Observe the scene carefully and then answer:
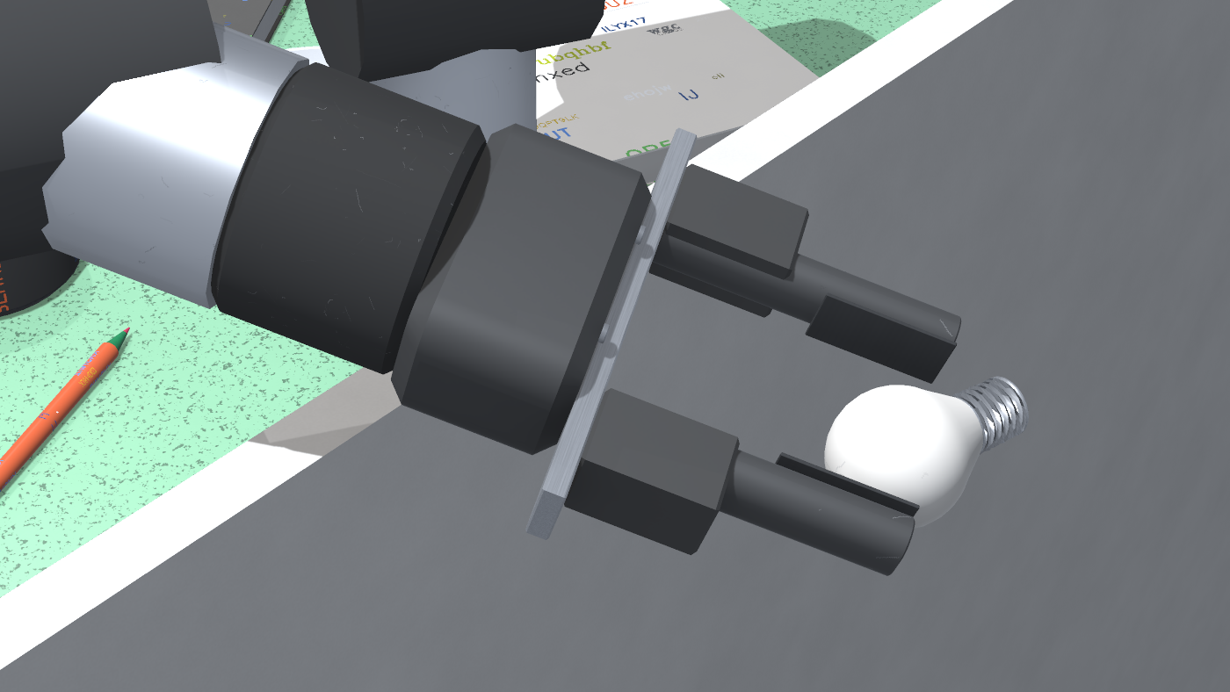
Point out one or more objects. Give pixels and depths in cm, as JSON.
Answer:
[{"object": "bulb", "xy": [923, 440], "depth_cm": 51.7}]

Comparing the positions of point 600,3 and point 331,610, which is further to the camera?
point 600,3

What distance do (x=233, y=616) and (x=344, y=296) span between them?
101 mm

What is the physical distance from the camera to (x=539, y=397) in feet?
1.656

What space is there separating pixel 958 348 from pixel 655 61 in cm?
24.9

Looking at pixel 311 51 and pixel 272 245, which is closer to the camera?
pixel 272 245

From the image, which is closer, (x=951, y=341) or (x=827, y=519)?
(x=827, y=519)

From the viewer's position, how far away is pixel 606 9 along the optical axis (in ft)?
3.536

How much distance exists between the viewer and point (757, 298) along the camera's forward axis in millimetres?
558

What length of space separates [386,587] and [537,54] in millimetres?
483

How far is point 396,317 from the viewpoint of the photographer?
508 millimetres

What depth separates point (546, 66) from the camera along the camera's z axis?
40.44 inches

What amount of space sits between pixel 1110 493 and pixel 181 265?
0.692 m

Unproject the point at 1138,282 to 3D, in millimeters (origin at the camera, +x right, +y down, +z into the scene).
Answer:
(248, -30, 1005)

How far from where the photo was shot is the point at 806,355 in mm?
758

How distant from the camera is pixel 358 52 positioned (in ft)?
2.542

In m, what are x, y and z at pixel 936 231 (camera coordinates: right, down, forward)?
(0.122, -0.043, 0.804)

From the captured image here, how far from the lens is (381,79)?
792 millimetres
